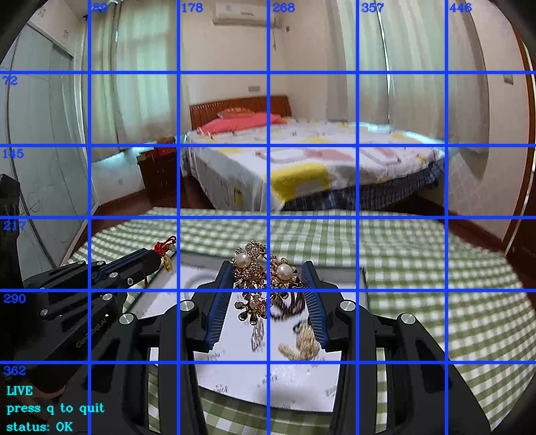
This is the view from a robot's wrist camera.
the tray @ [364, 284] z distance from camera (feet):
0.8
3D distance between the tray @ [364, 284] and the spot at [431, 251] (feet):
0.7
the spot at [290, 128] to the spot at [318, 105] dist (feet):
2.7
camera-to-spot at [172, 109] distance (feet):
6.5
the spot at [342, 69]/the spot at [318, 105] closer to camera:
spot at [342, 69]
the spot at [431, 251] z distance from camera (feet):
1.0
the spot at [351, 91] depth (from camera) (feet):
5.1
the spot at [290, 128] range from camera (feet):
5.6
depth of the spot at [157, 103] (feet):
6.1
